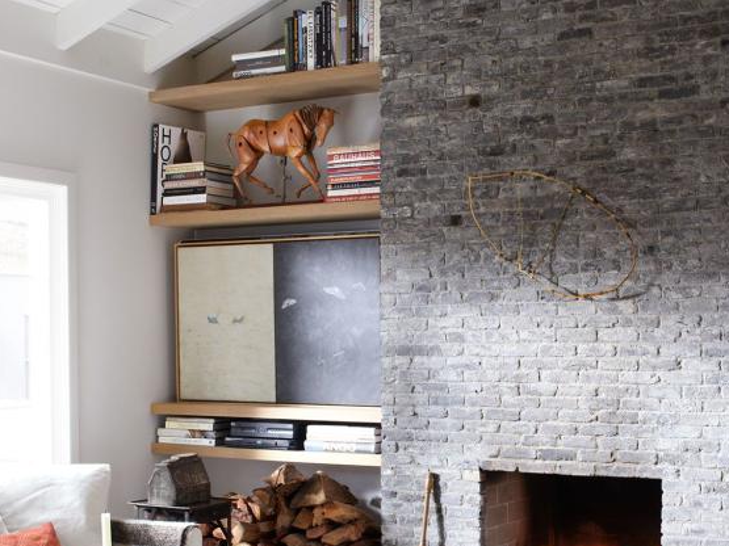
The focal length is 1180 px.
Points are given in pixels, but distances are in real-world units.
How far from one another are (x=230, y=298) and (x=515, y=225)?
1585mm

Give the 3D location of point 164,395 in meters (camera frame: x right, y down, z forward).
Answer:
(-0.99, 0.61, 5.91)

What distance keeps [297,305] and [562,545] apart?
1.67 meters

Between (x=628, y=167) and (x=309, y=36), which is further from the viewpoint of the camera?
(x=309, y=36)

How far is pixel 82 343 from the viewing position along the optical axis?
541cm

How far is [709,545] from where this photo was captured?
4.43 meters

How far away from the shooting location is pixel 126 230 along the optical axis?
572cm

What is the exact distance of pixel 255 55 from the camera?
562cm

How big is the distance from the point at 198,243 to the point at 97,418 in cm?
99

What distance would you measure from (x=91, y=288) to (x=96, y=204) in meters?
0.39

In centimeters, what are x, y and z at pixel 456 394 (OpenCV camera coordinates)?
(39, 52, 497)

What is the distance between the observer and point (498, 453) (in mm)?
4866

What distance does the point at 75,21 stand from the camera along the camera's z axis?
17.3ft

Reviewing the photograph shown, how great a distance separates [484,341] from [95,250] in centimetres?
189

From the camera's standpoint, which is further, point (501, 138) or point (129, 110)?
point (129, 110)

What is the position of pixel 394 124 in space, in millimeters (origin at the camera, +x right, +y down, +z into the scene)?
(135, -651, 5156)

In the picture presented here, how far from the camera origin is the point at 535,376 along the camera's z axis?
4789 mm

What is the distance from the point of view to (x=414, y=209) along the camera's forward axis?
510 cm

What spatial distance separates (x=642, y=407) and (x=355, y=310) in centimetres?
144

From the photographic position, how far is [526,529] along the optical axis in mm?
5263

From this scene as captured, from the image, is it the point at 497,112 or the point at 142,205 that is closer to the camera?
the point at 497,112
